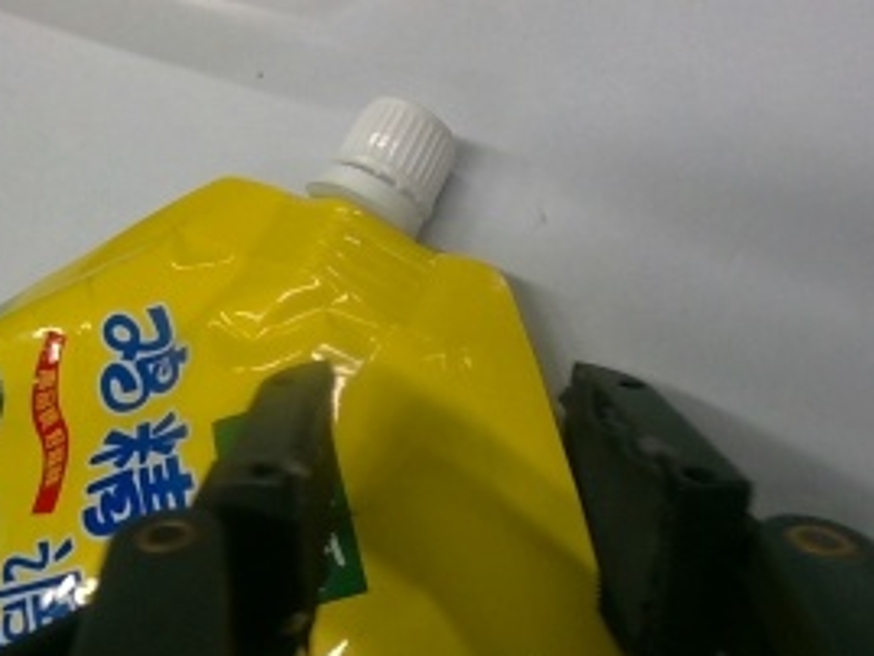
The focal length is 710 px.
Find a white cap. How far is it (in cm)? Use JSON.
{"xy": [391, 157], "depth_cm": 13.4}
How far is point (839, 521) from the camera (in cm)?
9.8
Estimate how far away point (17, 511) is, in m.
0.12
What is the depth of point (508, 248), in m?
0.13
